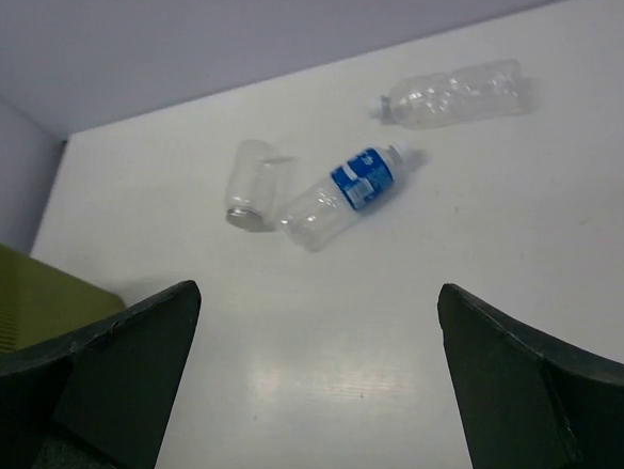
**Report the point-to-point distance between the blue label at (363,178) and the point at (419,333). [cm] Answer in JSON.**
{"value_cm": 20.6}

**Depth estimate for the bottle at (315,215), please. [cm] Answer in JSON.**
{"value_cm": 61.9}

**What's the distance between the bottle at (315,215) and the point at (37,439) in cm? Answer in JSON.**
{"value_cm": 55.1}

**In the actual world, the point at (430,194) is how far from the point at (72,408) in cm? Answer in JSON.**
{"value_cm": 52.3}

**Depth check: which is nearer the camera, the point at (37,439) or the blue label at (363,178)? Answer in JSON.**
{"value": "point at (37,439)"}

